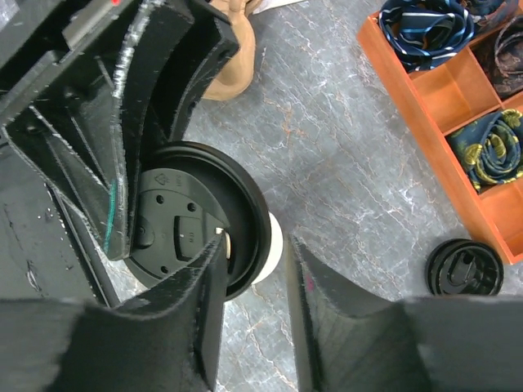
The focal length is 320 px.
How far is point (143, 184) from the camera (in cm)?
15.1
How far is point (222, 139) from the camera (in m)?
0.43
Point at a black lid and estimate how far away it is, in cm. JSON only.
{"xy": [462, 265], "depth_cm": 39.8}
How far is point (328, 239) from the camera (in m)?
0.42
